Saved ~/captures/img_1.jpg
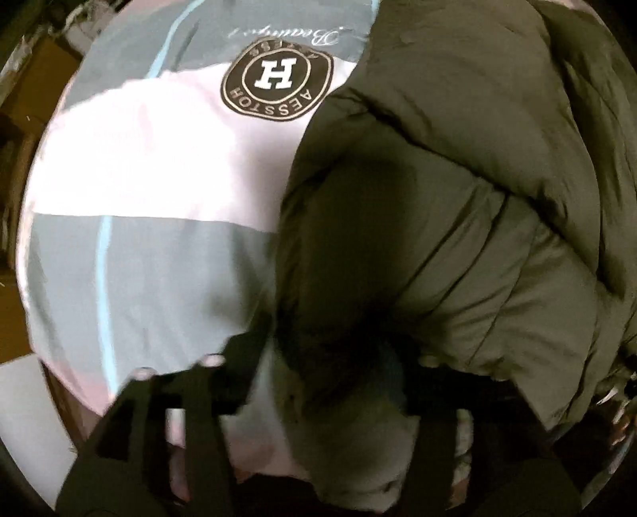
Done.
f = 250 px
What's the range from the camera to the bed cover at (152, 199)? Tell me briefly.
Roughly 137 mm from the viewpoint.
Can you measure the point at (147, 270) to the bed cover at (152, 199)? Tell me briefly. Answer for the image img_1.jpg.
Best guess: 49 mm.
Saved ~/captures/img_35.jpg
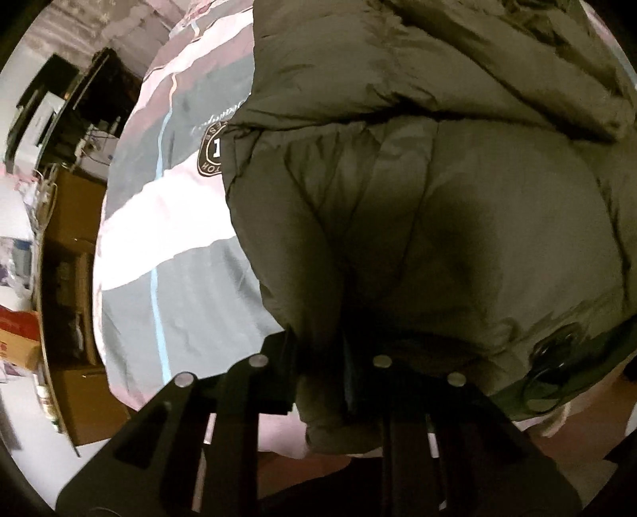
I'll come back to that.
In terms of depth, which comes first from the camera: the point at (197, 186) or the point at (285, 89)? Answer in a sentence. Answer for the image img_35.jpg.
The nearer one is the point at (285, 89).
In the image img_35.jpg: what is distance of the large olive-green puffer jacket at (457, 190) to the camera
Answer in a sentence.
I'd estimate 122 mm.
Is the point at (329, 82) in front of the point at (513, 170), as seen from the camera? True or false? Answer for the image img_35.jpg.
False
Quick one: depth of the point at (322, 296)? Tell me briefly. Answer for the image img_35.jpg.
About 119 mm from the camera.
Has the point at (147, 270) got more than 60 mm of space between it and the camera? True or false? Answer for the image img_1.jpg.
True
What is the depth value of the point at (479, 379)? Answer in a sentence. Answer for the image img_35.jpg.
It's 105 mm away.
